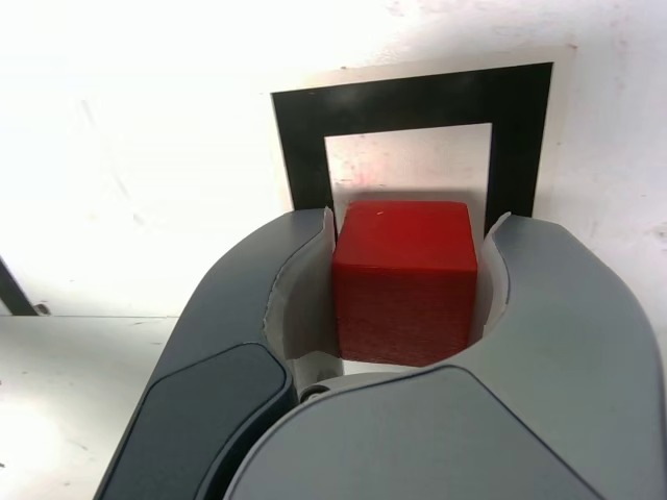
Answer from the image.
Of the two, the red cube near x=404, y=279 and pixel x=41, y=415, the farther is pixel x=41, y=415.
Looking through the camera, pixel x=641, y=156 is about 6 in away.
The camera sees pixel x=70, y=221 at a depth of 8 in.
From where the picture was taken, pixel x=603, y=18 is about 5 in away.
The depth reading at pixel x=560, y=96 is 5 in.
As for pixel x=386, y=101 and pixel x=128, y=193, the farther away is pixel x=128, y=193.
